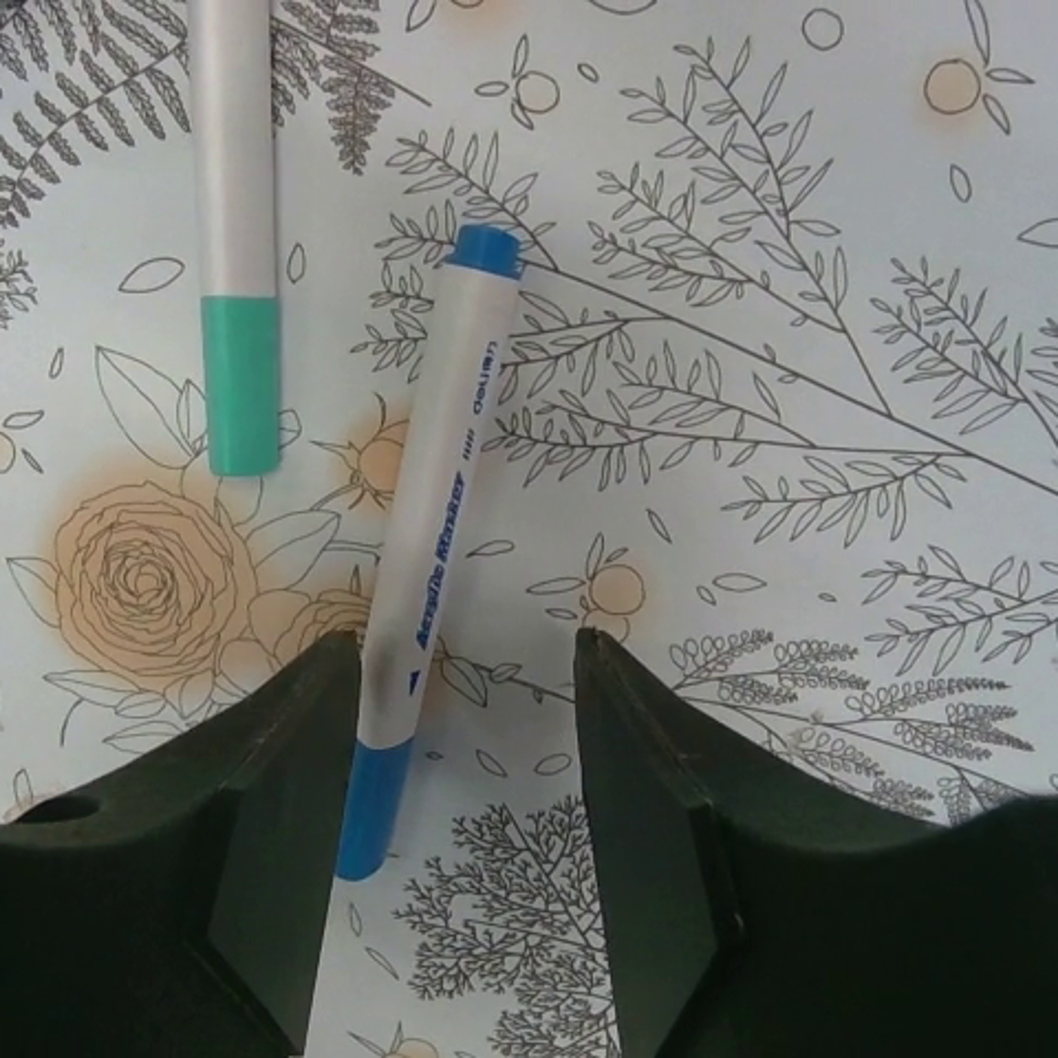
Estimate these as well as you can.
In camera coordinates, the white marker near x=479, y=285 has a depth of 14 cm.
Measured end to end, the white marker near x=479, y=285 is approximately 12 cm.
